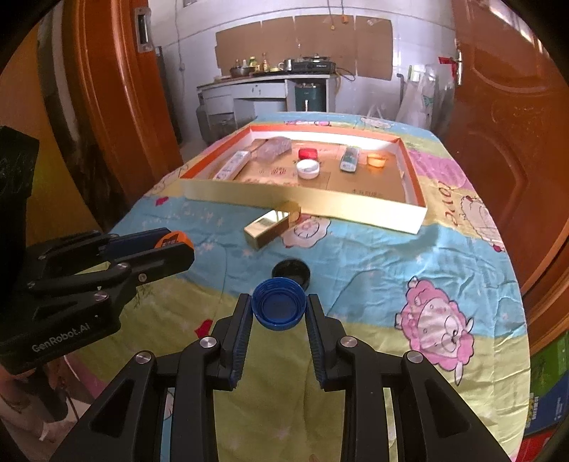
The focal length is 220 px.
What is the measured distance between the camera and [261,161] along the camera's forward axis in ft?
1.066

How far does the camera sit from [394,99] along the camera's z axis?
4.871ft

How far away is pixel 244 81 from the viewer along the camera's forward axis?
142.0 cm

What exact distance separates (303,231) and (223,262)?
8.2 cm

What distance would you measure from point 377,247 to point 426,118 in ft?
4.650

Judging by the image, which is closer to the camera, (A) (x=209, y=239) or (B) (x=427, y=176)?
(A) (x=209, y=239)

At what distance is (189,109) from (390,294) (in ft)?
9.903

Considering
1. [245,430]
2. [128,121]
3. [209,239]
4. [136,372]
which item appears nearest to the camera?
[136,372]

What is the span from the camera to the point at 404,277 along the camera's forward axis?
16.6 centimetres

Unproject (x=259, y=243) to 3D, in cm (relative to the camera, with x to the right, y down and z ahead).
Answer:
(-2.0, 0.0, 20.4)

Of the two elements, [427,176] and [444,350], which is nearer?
[444,350]

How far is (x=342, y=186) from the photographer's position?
0.264 meters

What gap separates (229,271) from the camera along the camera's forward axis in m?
0.192

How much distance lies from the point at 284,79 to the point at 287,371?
1824 mm

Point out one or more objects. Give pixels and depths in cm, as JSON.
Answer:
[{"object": "stove", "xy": [314, 65], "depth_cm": 119.4}]

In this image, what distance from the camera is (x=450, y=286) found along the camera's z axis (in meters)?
0.152

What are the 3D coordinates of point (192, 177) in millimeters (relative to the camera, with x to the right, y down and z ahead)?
(-127, -95, 288)

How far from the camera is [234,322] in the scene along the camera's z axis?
9.3 cm
